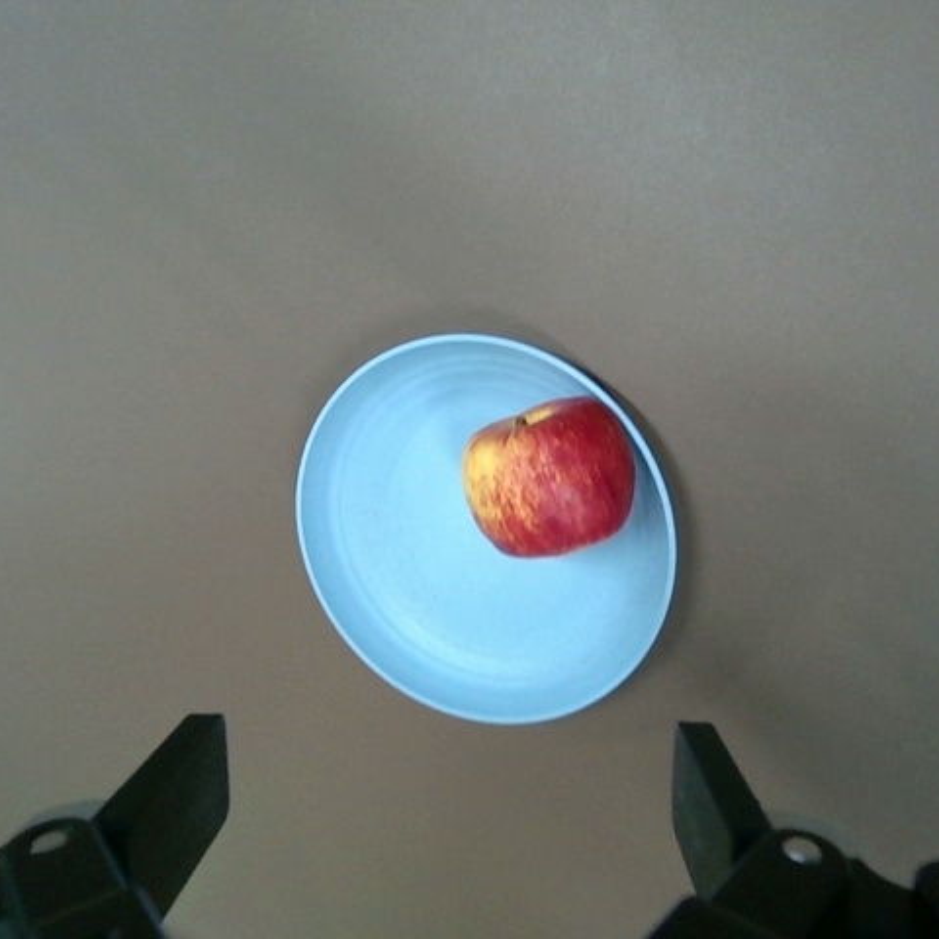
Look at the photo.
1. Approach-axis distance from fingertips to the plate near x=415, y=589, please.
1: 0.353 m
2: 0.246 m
2
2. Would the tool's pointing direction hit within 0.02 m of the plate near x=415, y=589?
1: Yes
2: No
2
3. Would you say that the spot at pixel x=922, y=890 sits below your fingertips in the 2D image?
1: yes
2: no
1
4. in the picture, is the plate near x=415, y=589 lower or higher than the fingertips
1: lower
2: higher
2
